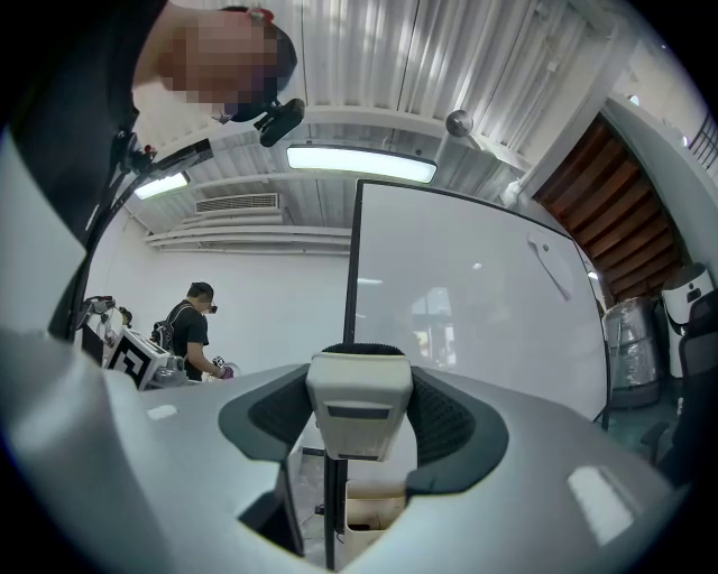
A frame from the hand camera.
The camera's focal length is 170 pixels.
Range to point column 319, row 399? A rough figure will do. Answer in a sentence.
It's about 8 centimetres away.

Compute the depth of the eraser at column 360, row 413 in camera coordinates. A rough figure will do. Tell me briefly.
8 centimetres from the camera.

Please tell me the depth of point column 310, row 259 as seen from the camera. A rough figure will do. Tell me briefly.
Close to 248 centimetres.

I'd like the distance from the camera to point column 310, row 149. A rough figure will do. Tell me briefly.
106 centimetres.

